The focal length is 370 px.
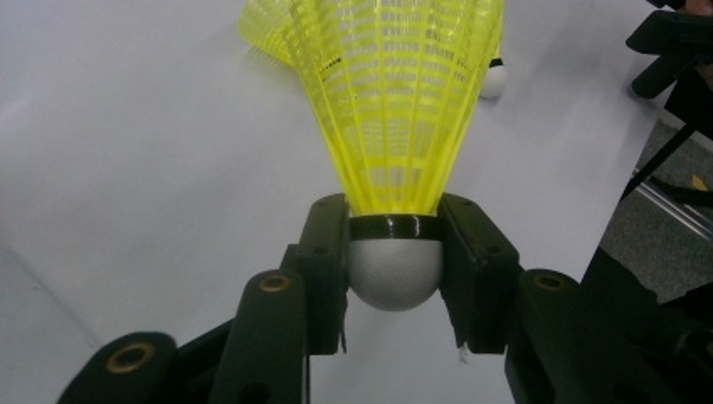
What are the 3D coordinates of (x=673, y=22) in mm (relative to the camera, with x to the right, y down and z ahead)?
(177, -101, 203)

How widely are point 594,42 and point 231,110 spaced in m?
0.35

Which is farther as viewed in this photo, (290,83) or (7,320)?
(290,83)

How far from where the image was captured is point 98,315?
0.598 feet

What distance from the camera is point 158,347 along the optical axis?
0.06 m

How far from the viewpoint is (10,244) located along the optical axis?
18.6 centimetres

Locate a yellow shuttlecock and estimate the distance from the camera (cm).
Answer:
[396,127], 8.6 cm

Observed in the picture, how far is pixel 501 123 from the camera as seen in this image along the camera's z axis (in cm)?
28.8

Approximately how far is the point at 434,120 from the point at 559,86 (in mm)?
293

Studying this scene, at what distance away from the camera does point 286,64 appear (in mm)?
266

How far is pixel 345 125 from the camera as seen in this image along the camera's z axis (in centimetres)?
8.7

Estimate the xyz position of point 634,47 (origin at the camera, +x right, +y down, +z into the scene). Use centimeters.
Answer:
(17.0, -9.5, 22.2)

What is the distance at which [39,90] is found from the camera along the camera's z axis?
0.22m

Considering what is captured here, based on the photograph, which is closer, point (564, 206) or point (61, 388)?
point (61, 388)

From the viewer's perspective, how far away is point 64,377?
0.550ft

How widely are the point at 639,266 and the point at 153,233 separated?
1.31 metres

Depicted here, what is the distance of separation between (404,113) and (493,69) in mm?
220

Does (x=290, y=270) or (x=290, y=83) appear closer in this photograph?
(x=290, y=270)
